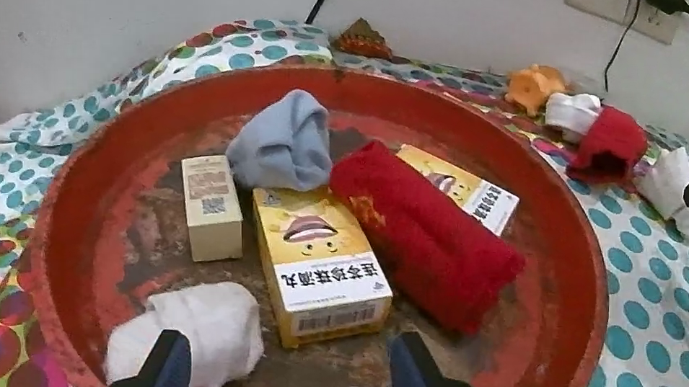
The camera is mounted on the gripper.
Prompt: If this image were split down the middle into two tiles, which tile would lack the orange toy, right or left?
(A) left
(B) right
Response: A

Prompt: If the image is read out row by row starting from the top, is the orange toy reached after the red sock roll at pixel x=423, y=234?
(A) no
(B) yes
Response: A

Prompt: If this image were rotated a full 360 degrees, on which side of the orange toy would the grey-blue sock roll at pixel x=286, y=140 be, left or right?
(A) left
(B) right
Response: A

Prompt: Would the orange toy lead if the orange toy and the red sock roll at pixel x=423, y=234 got reeled in toward the camera together?
(A) yes
(B) no
Response: B

